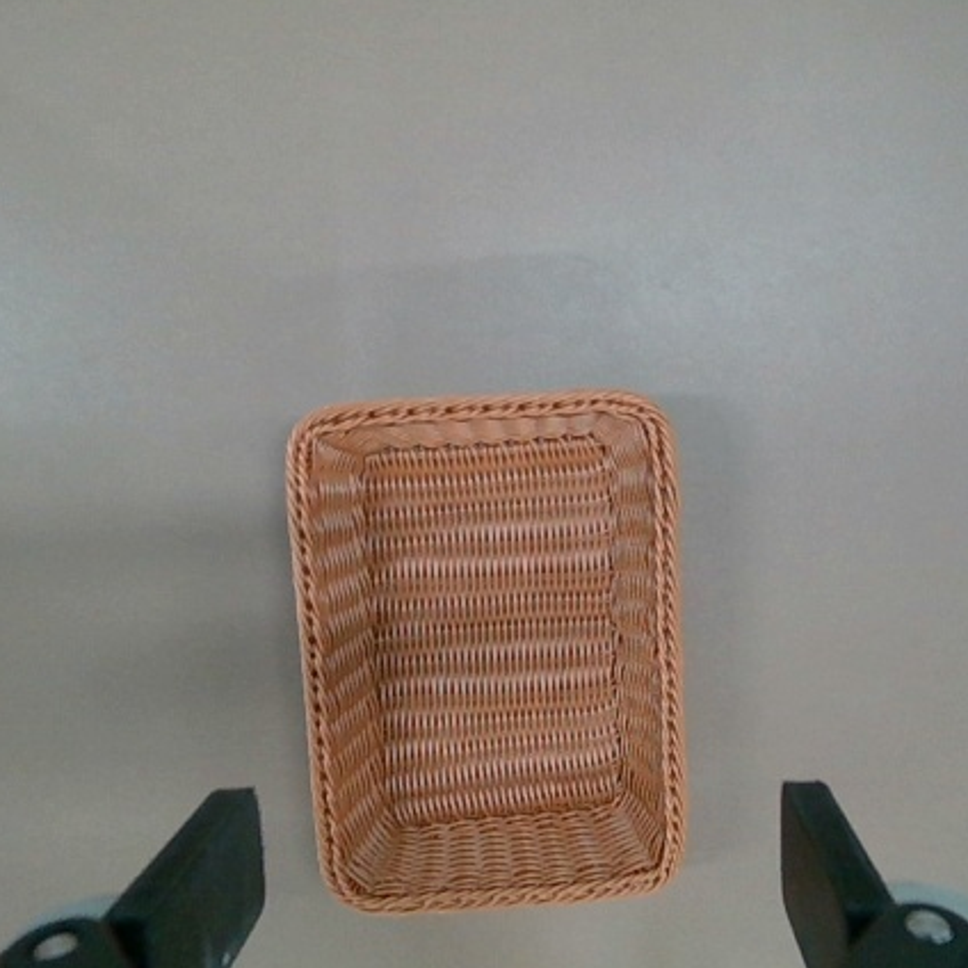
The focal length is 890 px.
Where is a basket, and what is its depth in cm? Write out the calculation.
Pixel: (487, 542)
Endpoints: (476, 399), (509, 905)
Apparent size = √((509 − 476)² + (905 − 399)²) = 507 px
Real size ≈ 33.9 cm
Depth = focal length × real size ÷ apparent size = 890 × 33.9 ÷ 507 = 59.5 cm
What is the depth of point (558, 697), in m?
0.631
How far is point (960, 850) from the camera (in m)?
0.656
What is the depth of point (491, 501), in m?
0.611
